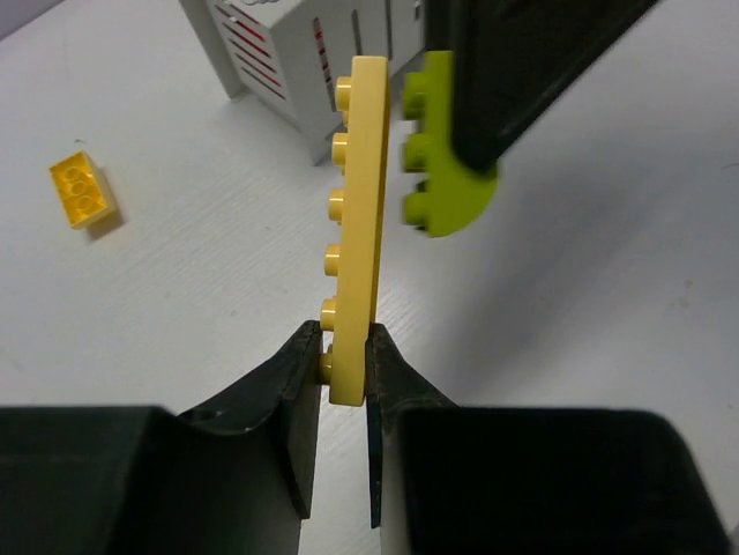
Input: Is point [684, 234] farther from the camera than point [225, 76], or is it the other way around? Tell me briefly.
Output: It would be point [225, 76].
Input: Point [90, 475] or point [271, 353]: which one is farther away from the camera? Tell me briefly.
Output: Farther: point [271, 353]
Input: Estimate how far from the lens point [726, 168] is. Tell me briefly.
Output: Around 13.1 inches.
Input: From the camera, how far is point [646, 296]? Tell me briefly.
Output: It's about 12.1 inches away.
